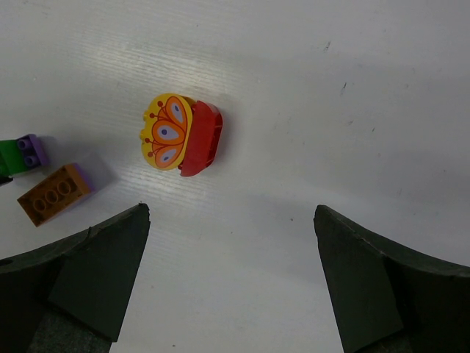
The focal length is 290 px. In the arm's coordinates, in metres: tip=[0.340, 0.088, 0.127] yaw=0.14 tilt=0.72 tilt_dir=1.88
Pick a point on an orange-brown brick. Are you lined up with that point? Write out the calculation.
Orange-brown brick: at (66, 185)
Where the gripper would land if lowered vertically: (254, 173)
Error right in the picture ~ -0.170 m
Error up in the picture ~ -0.011 m
Picture right, in the arm's axes = (cos(yaw), sin(yaw)) = (cos(0.14), sin(0.14)) = (0.990, 0.140)
Picture up, in the arm's axes = (-sin(yaw), cos(yaw)) = (-0.140, 0.990)
Move = error right * picture right + error up * picture up = -0.170 * (0.990, 0.140) + (-0.011) * (-0.140, 0.990) = (-0.167, -0.035) m
New position = tip + move = (0.340, 0.088) + (-0.167, -0.035) = (0.173, 0.053) m
Length of the move = sqrt((-0.167)**2 + (-0.035)**2) = 0.171 m
Lined up (within 0.02 m)? 0.171 >= 0.02, so no
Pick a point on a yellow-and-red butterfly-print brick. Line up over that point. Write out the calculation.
Yellow-and-red butterfly-print brick: at (180, 135)
Where the gripper would land if lowered vertically: (254, 173)
Error right in the picture ~ -0.058 m
Error up in the picture ~ 0.035 m
Picture right, in the arm's axes = (cos(yaw), sin(yaw)) = (cos(0.14), sin(0.14)) = (0.990, 0.140)
Picture up, in the arm's axes = (-sin(yaw), cos(yaw)) = (-0.140, 0.990)
Move = error right * picture right + error up * picture up = -0.058 * (0.990, 0.140) + 0.035 * (-0.140, 0.990) = (-0.062, 0.027) m
New position = tip + move = (0.340, 0.088) + (-0.062, 0.027) = (0.278, 0.115) m
Length of the move = sqrt((-0.062)**2 + 0.027**2) = 0.068 m
Already lined up (within 0.02 m)? 0.068 >= 0.02, so no
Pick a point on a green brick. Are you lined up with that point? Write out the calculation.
Green brick: at (12, 162)
Where the gripper would land if lowered vertically: (254, 173)
Error right in the picture ~ -0.219 m
Error up in the picture ~ 0.011 m
Picture right, in the arm's axes = (cos(yaw), sin(yaw)) = (cos(0.14), sin(0.14)) = (0.990, 0.140)
Picture up, in the arm's axes = (-sin(yaw), cos(yaw)) = (-0.140, 0.990)
Move = error right * picture right + error up * picture up = -0.219 * (0.990, 0.140) + 0.011 * (-0.140, 0.990) = (-0.218, -0.020) m
New position = tip + move = (0.340, 0.088) + (-0.218, -0.020) = (0.122, 0.068) m
Length of the move = sqrt((-0.218)**2 + (-0.020)**2) = 0.219 m
Lined up (within 0.02 m)? 0.219 >= 0.02, so no
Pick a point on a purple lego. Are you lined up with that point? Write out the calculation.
Purple lego: at (28, 143)
Where the gripper would land if lowered vertically: (254, 173)
Error right in the picture ~ -0.211 m
Error up in the picture ~ 0.027 m
Picture right, in the arm's axes = (cos(yaw), sin(yaw)) = (cos(0.14), sin(0.14)) = (0.990, 0.140)
Picture up, in the arm's axes = (-sin(yaw), cos(yaw)) = (-0.140, 0.990)
Move = error right * picture right + error up * picture up = -0.211 * (0.990, 0.140) + 0.027 * (-0.140, 0.990) = (-0.213, -0.003) m
New position = tip + move = (0.340, 0.088) + (-0.213, -0.003) = (0.127, 0.085) m
Length of the move = sqrt((-0.213)**2 + (-0.003)**2) = 0.213 m
Lined up (within 0.02 m)? 0.213 >= 0.02, so no
